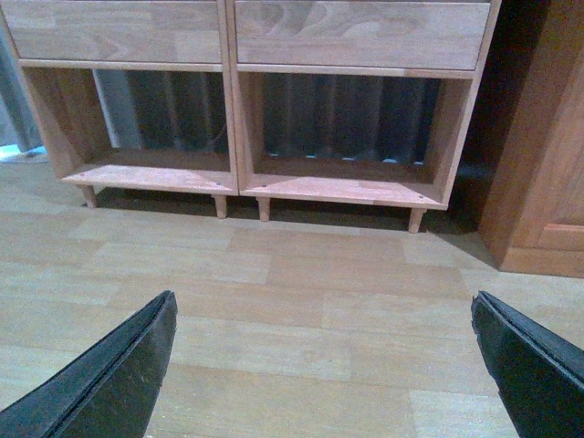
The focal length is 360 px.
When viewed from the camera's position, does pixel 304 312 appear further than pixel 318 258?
No

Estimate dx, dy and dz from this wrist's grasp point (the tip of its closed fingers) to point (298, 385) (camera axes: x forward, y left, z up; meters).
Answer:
(0.560, -0.005, -0.274)

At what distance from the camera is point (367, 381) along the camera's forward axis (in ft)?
2.185

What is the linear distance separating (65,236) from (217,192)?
46.4 cm

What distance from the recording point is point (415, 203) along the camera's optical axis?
1030 mm

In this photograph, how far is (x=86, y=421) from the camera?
6.4cm

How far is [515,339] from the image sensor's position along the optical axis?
0.270 ft

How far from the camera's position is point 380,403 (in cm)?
63.0

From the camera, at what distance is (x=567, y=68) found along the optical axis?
710 millimetres

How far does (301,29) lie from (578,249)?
822 millimetres

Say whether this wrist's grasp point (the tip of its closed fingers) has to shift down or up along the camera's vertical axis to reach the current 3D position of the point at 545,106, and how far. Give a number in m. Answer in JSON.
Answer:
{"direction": "up", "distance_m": 0.273}

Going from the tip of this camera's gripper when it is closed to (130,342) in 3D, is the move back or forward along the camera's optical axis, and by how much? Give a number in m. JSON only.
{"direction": "back", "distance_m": 0.023}

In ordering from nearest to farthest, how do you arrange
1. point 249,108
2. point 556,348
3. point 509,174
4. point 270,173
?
point 556,348
point 509,174
point 249,108
point 270,173

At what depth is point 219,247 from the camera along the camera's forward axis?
3.335 feet

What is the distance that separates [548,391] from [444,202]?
1016 mm

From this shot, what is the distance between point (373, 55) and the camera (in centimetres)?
84.4

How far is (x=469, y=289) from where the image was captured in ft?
2.902

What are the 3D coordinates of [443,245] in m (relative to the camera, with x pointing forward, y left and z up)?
(1.039, -0.433, -0.062)

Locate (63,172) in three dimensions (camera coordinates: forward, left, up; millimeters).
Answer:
(1130, 717, 158)

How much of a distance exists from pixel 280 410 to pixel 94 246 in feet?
2.340

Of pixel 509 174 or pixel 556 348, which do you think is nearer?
pixel 556 348

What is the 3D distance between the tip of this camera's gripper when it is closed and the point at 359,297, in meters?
0.785

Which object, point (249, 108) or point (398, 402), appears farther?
point (249, 108)

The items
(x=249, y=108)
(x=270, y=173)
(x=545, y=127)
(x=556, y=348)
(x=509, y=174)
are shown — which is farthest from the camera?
(x=270, y=173)

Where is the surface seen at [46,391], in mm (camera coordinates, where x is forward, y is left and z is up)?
(65, 44, -30)

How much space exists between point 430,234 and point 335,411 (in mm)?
640

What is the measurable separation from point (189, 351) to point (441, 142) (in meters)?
0.839
